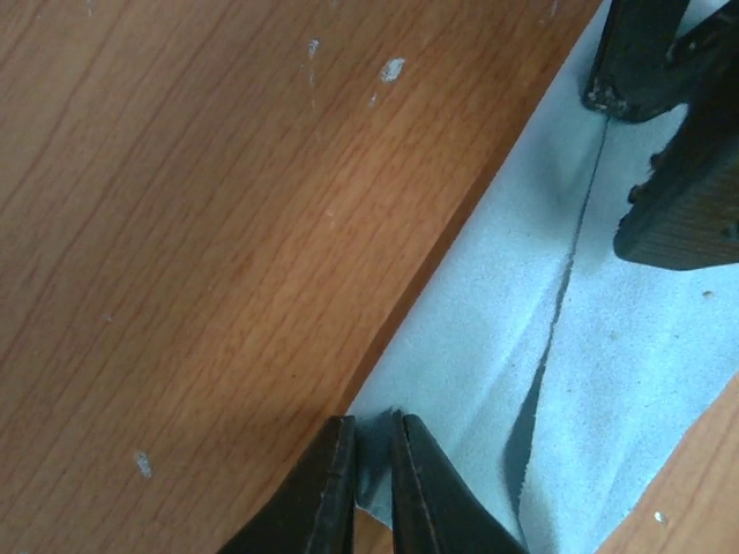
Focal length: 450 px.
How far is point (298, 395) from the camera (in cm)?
9.9
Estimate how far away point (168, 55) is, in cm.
10.1
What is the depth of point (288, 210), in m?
0.099
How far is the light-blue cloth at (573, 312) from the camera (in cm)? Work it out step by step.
Actual span ≈ 6.3 cm
Edge pixels: (457, 240), (713, 399)
Span in pixels = √((713 - 457)² + (399 - 240)²) = 301 px
Distance from the camera = focal length × actual span / span in pixels = 450 × 6.3 / 301 = 9.4 cm
